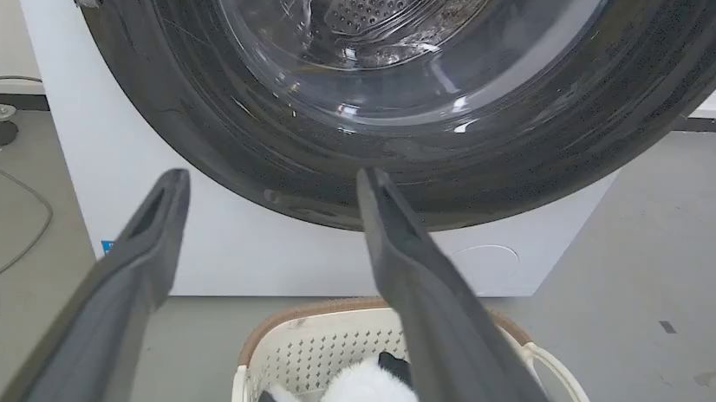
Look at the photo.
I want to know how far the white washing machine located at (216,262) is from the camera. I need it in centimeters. 52.2 centimeters or so.
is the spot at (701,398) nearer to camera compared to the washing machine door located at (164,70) nope
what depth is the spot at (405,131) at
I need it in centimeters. Maybe 43.4 centimeters.
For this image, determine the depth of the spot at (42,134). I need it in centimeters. Close to 79.7 centimeters.
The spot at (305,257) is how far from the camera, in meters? The depth is 0.539 meters.
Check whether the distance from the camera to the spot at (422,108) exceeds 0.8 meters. nope
